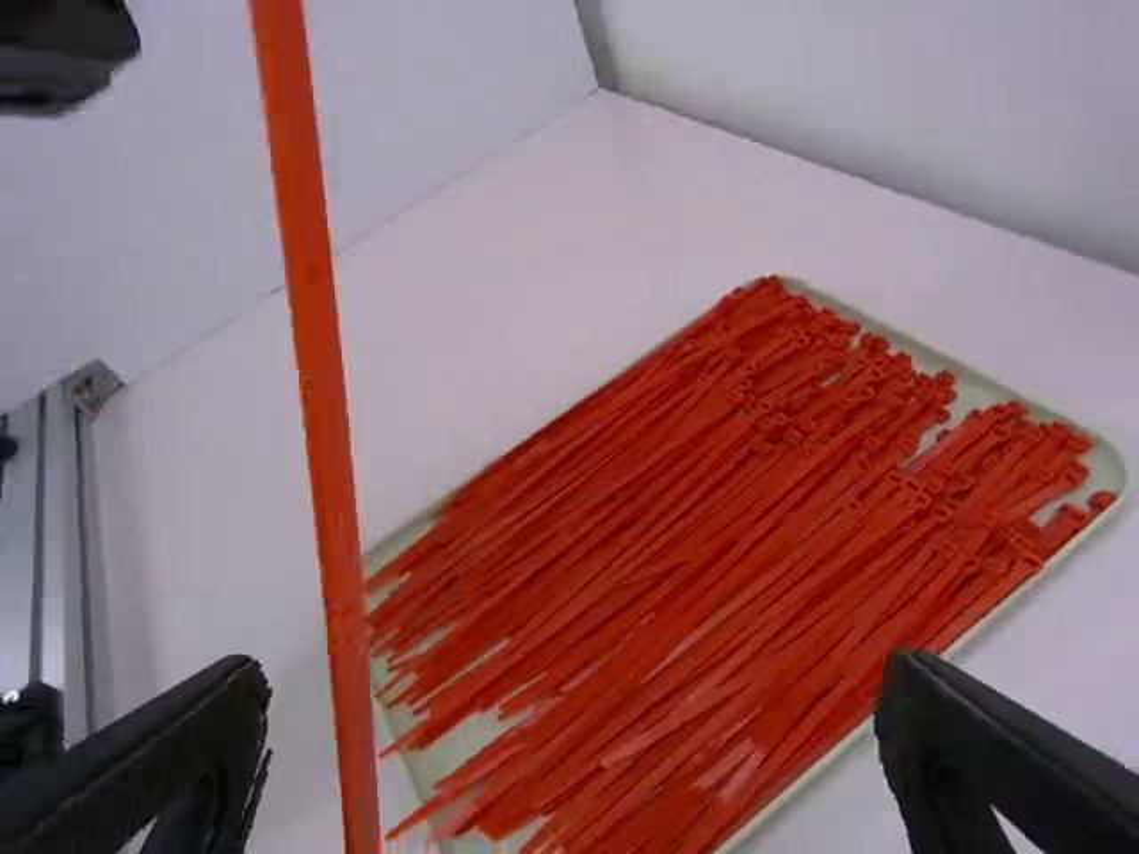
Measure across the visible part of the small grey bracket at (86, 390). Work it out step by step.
Actual size ≈ 4.6 cm
Endpoints: (73, 404), (109, 369)
Size in pixels = √((109 − 73)² + (404 − 369)²) = 50 px
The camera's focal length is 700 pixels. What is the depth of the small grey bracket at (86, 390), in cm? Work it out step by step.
Distance = focal length × actual size ÷ size in pixels = 700 × 4.6 ÷ 50 = 64.4 cm
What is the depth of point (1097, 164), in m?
0.42
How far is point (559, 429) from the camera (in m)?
0.47
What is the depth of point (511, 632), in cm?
38.4
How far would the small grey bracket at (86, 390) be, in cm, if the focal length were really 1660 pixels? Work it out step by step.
Distance = focal length × actual size ÷ size in pixels = 1660 × 4.6 ÷ 50 = 152.7 cm
